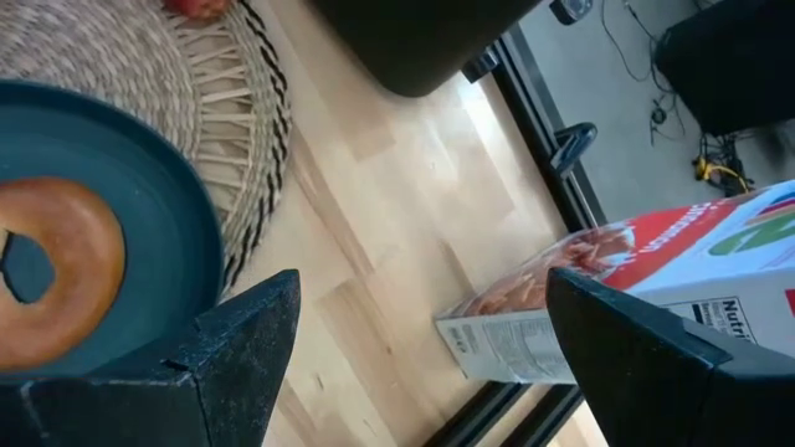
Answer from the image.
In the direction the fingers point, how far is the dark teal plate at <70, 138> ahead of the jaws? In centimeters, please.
14.2
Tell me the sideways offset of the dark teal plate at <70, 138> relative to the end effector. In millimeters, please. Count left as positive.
203
